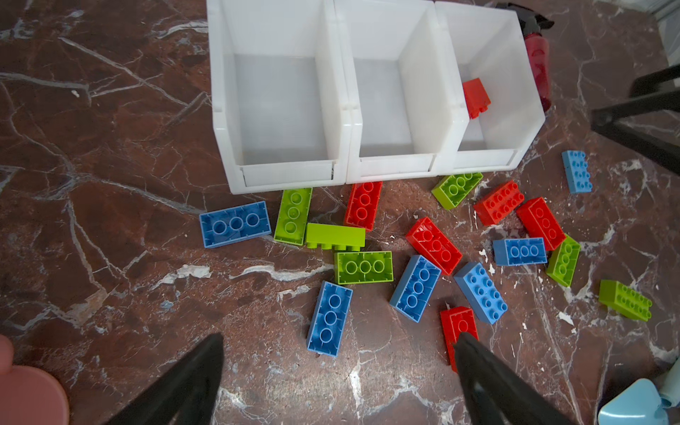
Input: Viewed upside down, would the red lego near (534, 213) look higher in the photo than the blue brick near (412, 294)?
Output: no
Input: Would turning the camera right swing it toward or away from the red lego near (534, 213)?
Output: toward
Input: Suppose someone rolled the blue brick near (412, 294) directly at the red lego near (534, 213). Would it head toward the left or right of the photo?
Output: right
